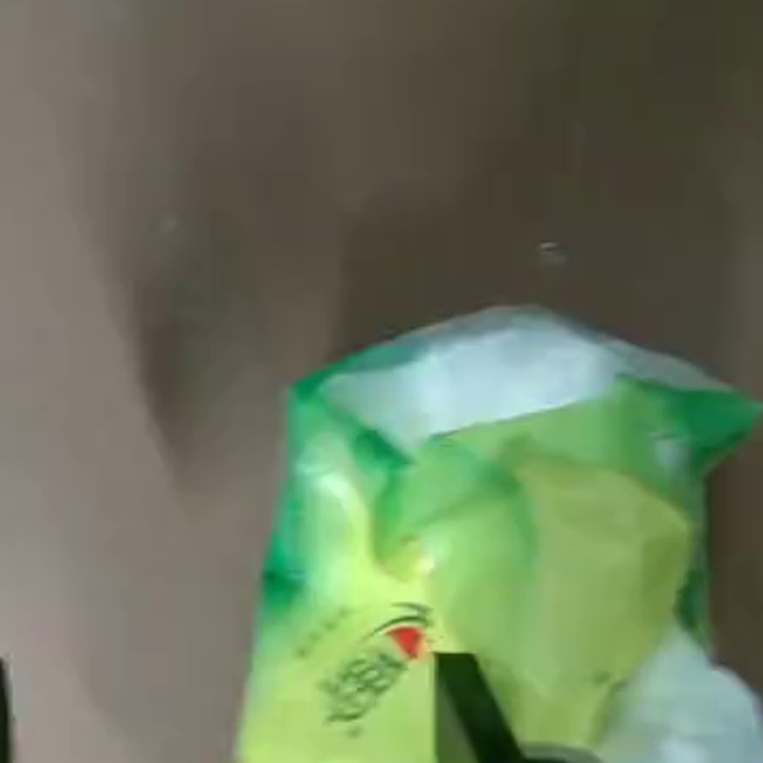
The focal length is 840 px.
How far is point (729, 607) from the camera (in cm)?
23.1
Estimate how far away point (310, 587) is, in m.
0.167
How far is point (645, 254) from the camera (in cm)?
21.0
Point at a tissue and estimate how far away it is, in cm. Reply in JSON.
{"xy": [497, 585], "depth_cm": 14.0}
